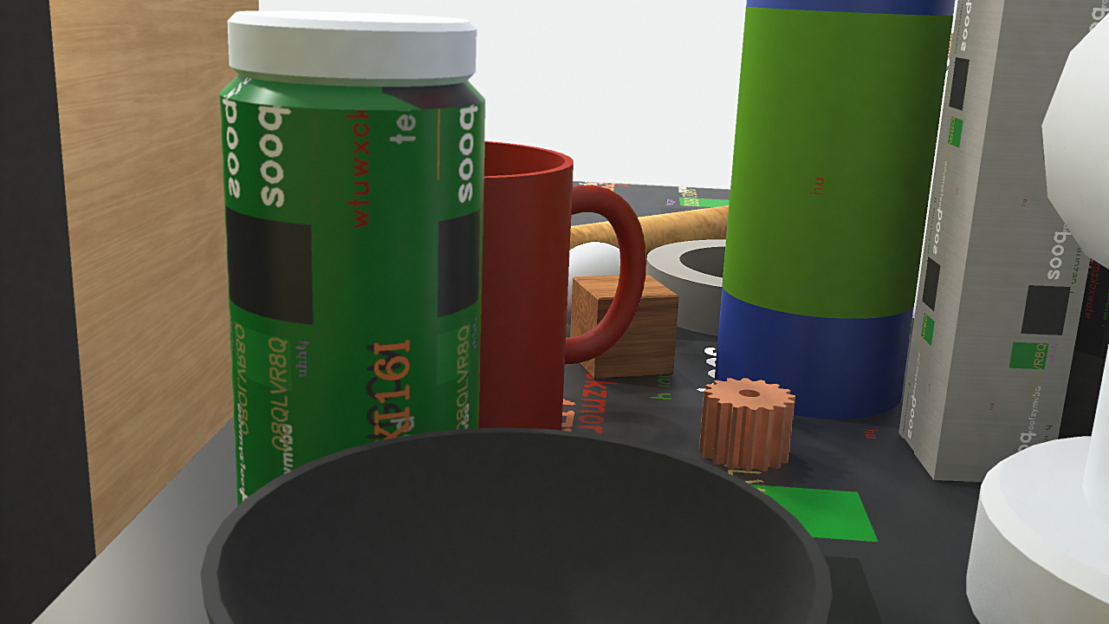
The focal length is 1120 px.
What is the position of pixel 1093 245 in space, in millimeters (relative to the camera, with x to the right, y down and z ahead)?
(140, -17, 290)

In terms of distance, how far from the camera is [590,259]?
500 mm

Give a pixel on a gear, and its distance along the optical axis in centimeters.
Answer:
[747, 424], 37.4 centimeters

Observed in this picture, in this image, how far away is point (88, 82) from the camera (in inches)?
57.55

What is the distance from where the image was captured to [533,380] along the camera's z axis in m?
0.372

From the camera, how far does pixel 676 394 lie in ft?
1.463

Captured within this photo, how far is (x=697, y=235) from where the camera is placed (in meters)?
0.673

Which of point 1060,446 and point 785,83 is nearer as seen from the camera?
point 1060,446

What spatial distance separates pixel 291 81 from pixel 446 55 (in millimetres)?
38

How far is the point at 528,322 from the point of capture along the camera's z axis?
0.363 meters

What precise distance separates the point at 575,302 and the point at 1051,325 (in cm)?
19.2

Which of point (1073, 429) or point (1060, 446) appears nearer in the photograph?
point (1060, 446)

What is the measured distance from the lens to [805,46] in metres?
0.395

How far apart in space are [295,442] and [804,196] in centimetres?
21.3

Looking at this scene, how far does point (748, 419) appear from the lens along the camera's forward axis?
0.373m

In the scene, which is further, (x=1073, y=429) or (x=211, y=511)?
(x=1073, y=429)

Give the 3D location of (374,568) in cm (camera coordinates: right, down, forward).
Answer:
(-4.3, 6.2, 26.9)

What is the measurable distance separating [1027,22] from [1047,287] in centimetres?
8.3
